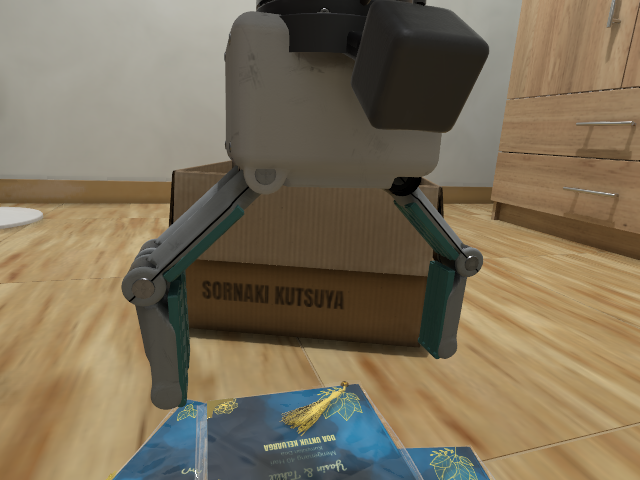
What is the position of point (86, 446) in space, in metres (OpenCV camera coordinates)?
(-0.222, 0.197, 0.381)

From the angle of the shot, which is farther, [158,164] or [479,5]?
[479,5]

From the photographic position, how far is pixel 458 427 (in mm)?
435

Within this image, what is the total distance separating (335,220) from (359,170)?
39.4 cm

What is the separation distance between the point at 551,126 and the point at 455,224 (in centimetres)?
46.1

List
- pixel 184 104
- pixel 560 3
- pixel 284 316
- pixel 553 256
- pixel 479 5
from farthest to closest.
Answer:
1. pixel 479 5
2. pixel 184 104
3. pixel 560 3
4. pixel 553 256
5. pixel 284 316

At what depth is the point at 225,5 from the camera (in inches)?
60.70

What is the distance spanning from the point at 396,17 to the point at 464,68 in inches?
0.75

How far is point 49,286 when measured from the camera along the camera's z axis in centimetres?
74.9

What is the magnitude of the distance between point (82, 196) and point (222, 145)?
572 mm

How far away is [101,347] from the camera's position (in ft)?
1.813

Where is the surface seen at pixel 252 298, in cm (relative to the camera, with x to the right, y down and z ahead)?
(-10.1, 8.7, 59.8)

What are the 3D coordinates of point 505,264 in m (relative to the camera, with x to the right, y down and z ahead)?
(0.487, 0.064, 1.052)

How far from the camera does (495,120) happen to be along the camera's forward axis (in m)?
2.048

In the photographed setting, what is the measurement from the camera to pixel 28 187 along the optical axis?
1485 mm

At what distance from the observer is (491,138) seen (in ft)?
6.785

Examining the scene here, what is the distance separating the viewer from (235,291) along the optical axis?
0.597 meters

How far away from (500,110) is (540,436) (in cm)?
195.8

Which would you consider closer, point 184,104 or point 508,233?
point 508,233

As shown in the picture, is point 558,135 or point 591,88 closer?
point 591,88

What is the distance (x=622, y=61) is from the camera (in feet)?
3.780

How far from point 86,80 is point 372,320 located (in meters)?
1.456

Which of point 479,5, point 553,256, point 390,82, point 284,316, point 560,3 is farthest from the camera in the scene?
point 479,5
